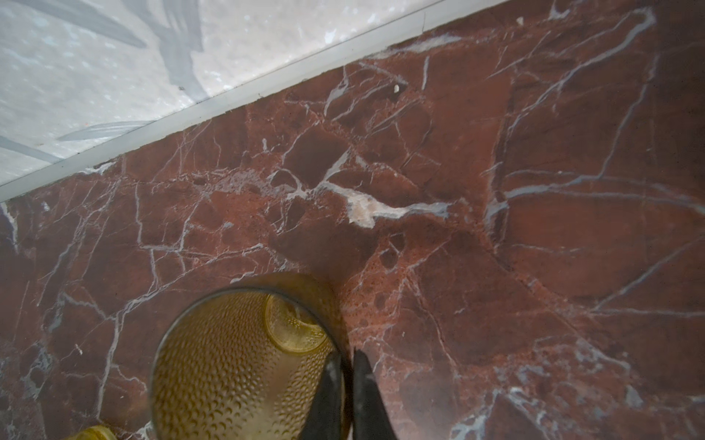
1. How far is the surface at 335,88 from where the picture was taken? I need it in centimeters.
18.1 cm
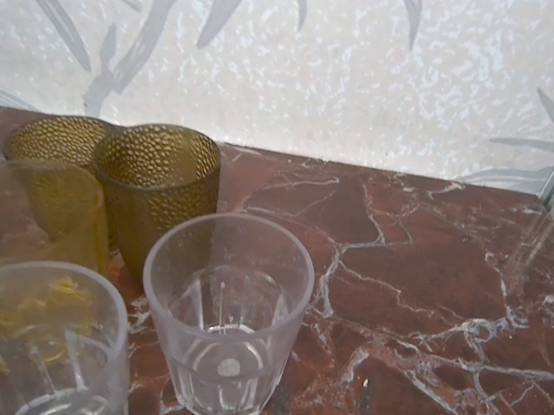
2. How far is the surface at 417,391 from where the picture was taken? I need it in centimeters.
25.8 cm
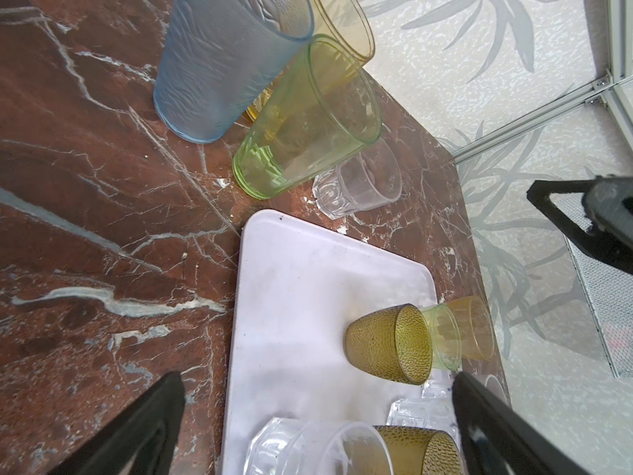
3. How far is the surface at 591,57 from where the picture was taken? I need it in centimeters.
60.2 cm
